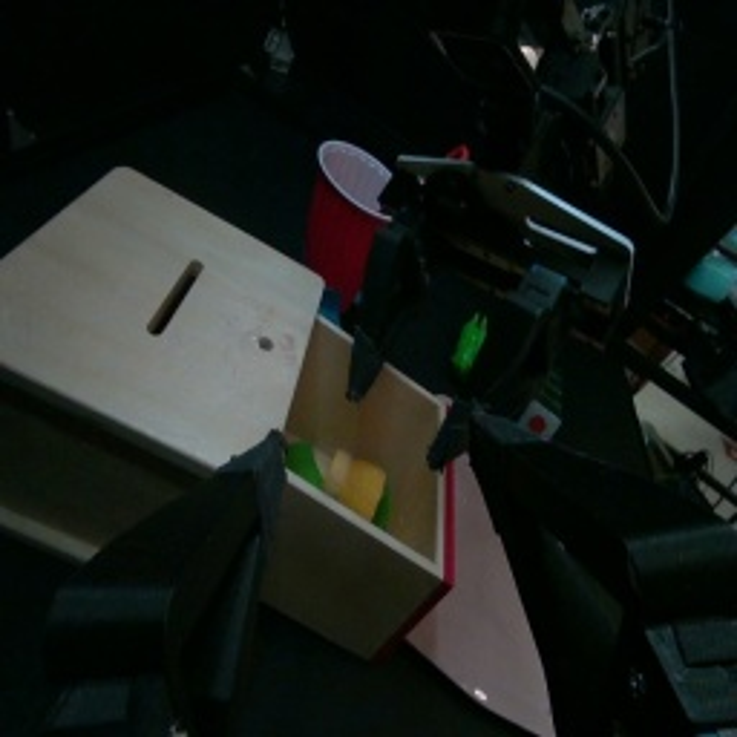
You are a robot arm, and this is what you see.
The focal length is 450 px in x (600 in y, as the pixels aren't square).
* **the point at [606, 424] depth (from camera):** 0.576 metres.
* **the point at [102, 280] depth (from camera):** 0.227 metres.
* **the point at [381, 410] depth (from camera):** 0.308 metres.
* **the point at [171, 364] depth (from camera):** 0.218 metres.
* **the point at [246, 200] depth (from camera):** 0.518 metres.
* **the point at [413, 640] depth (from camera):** 0.299 metres.
